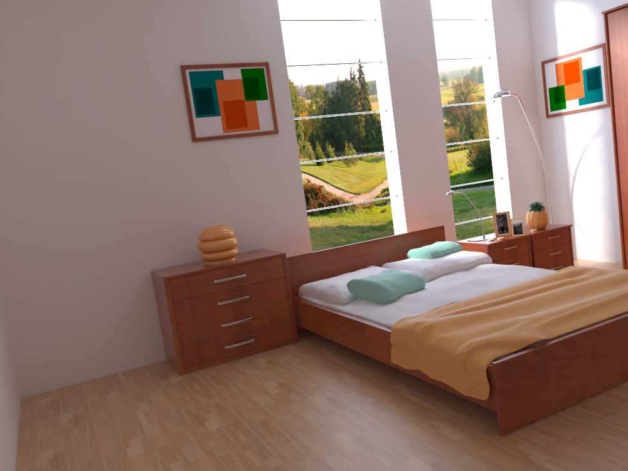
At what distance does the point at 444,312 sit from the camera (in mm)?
2811

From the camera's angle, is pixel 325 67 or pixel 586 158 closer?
pixel 586 158

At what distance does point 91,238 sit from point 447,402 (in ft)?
7.82

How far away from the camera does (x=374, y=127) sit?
6.74m

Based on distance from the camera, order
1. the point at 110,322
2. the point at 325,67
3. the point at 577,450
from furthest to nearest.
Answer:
the point at 325,67 → the point at 110,322 → the point at 577,450

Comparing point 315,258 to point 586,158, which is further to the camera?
point 586,158

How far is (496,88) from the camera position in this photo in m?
5.07

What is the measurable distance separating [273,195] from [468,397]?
7.34 feet

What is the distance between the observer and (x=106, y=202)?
358 centimetres

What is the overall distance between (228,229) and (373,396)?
151cm

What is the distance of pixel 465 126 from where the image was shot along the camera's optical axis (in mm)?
6924

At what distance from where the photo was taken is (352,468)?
6.86 feet

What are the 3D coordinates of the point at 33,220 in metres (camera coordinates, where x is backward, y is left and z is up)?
(-3.40, 1.71, 0.09)

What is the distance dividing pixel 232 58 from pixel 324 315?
6.27 feet

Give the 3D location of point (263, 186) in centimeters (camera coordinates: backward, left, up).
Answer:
(-406, 37, 36)

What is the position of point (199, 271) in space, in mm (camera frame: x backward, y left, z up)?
(-3453, 712, -222)

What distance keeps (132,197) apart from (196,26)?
49.4 inches

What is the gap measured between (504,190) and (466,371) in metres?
3.29

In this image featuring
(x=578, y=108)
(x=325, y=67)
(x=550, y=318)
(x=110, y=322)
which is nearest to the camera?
(x=550, y=318)

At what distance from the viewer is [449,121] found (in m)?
6.90

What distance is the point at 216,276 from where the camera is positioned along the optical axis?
11.5 ft

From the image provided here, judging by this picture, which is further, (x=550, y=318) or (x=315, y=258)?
(x=315, y=258)

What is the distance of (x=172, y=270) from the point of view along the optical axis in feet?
11.8
